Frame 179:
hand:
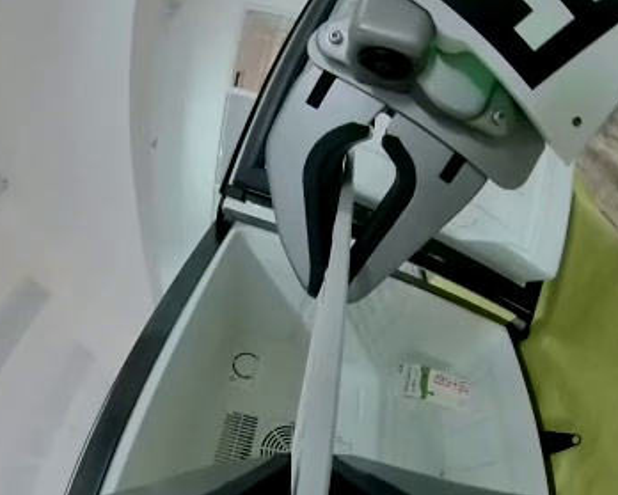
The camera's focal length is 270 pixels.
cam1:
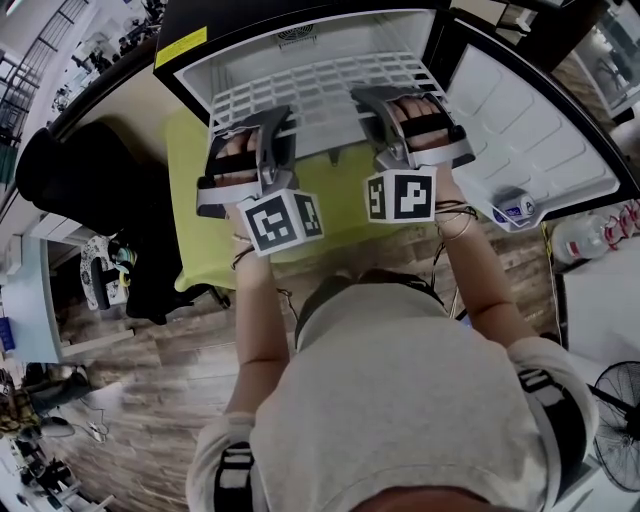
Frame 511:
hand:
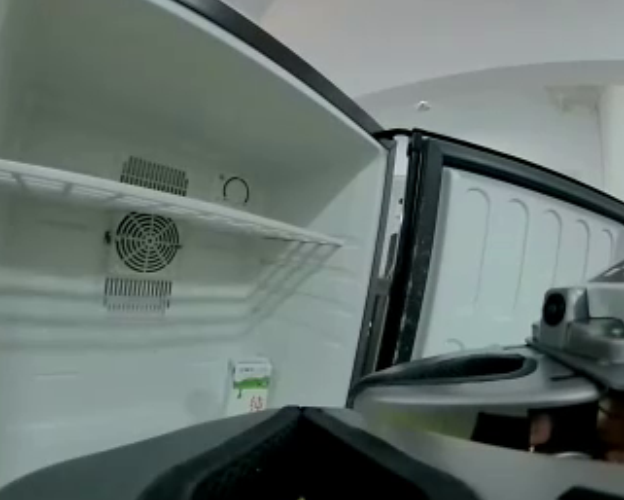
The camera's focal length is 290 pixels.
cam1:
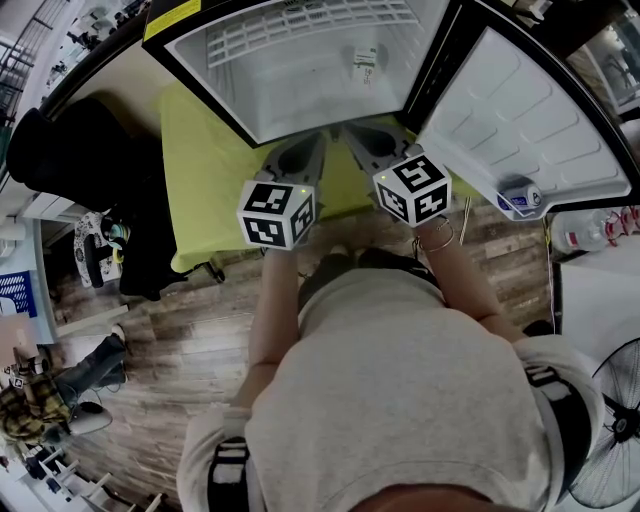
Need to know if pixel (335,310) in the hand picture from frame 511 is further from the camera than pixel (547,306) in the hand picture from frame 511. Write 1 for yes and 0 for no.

1

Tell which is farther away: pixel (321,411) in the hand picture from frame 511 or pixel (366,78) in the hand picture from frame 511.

Pixel (366,78) in the hand picture from frame 511

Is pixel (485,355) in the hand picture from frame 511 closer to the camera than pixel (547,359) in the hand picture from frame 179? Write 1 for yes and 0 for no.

1

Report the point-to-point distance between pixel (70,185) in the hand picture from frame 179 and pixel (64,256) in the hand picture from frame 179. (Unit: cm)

86.5cm

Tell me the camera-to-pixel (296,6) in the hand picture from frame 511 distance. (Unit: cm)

233.2cm

